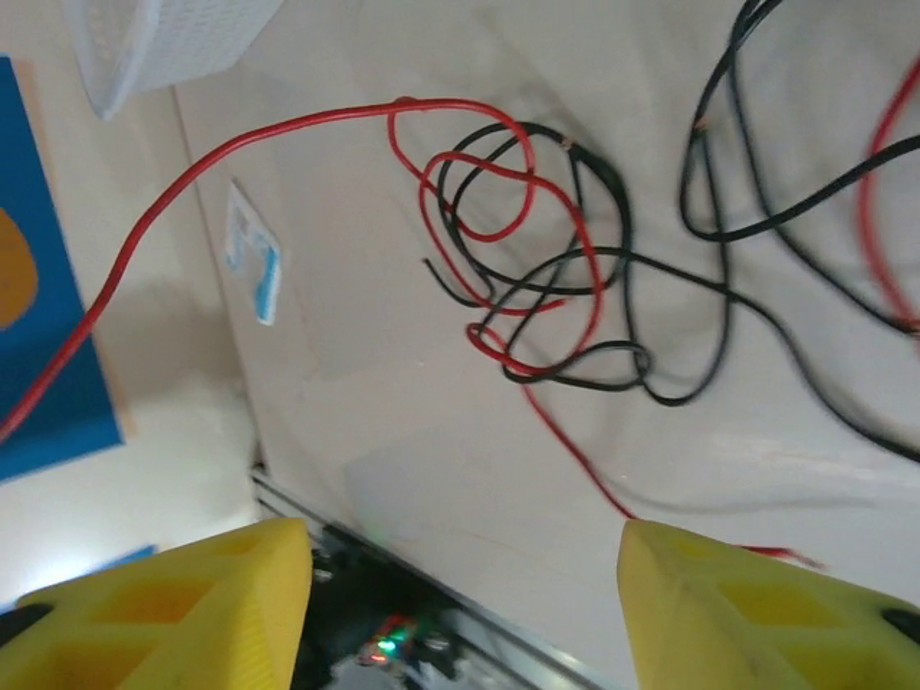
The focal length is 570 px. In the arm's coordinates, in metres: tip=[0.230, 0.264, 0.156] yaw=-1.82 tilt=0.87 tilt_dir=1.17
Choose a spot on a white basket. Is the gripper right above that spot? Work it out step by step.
White basket: at (135, 46)
Spot straight below the gripper: (802, 351)
Offset right in the image ≈ -0.308 m
Offset up in the image ≈ 0.109 m
Image right, in the arm's axes = (cos(yaw), sin(yaw)) = (cos(-1.82), sin(-1.82)) = (-0.247, -0.969)
Image up, in the arm's axes = (-sin(yaw), cos(yaw)) = (0.969, -0.247)
Move = offset right × image right + offset up × image up = -0.308 × (-0.247, -0.969) + 0.109 × (0.969, -0.247) = (0.182, 0.272) m
New position = tip + move = (0.230, 0.264) + (0.182, 0.272) = (0.412, 0.536) m
Length of the move = √(0.182² + 0.272²) = 0.327 m
Lined up (within 0.02 m)? 0.327 ≥ 0.02, so no
